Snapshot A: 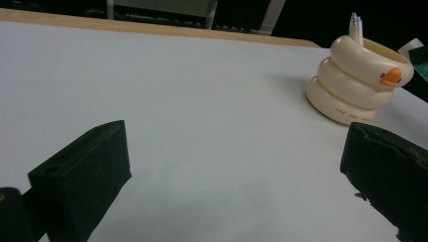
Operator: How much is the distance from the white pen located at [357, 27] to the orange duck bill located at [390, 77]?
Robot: ~0.083 meters
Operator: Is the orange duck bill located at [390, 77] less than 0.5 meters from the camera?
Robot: yes
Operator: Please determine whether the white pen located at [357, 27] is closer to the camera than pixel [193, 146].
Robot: no
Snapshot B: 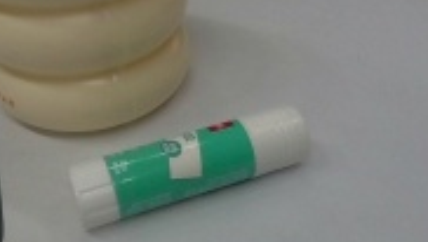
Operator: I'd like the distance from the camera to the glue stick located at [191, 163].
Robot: Its depth is about 0.195 meters.
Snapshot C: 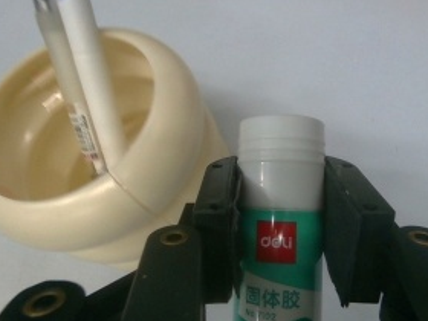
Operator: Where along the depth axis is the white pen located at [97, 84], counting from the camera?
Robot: About 0.146 meters.
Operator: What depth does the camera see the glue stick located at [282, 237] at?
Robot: Around 0.085 meters.
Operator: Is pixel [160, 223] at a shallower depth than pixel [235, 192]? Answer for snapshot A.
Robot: yes
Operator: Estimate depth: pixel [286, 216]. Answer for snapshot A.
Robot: Looks like 0.175 meters.
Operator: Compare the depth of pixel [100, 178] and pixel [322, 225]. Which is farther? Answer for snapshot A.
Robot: Pixel [322, 225], it's more distant.
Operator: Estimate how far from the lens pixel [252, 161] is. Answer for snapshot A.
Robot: About 0.208 meters.
